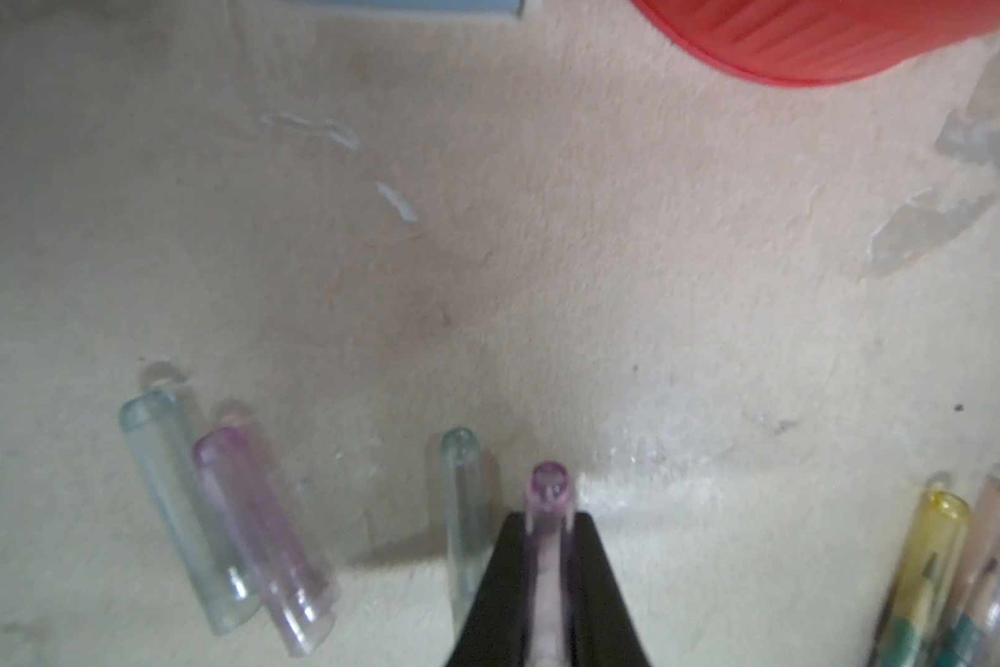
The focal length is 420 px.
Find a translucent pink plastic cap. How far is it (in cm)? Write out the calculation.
Pixel: (296, 592)
Edges: (213, 432), (322, 641)
Apparent span = √((322 − 213)² + (641 − 432)²) = 236 px
Actual span ≈ 5.1 cm
Depth = focal length × actual span ÷ apparent span = 420 × 5.1 ÷ 236 = 9.1 cm
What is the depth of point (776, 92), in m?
0.09
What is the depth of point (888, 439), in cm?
10.8
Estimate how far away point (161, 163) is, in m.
0.08
